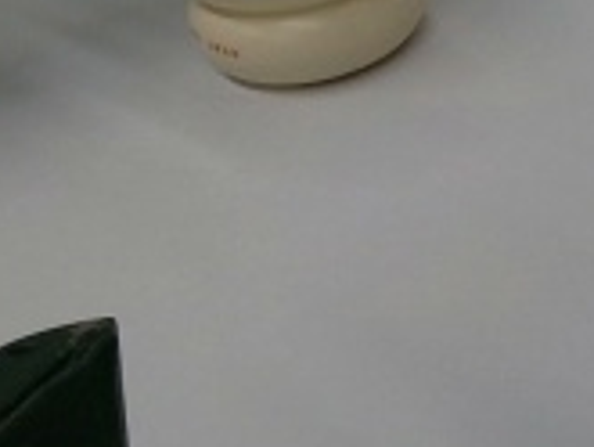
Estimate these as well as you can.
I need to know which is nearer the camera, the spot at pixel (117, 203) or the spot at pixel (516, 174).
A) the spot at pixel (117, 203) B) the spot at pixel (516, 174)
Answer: B
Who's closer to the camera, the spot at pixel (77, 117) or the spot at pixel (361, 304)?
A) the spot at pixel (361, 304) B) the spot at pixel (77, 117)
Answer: A
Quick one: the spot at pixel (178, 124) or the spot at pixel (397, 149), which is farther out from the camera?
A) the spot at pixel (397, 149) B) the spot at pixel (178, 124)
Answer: B
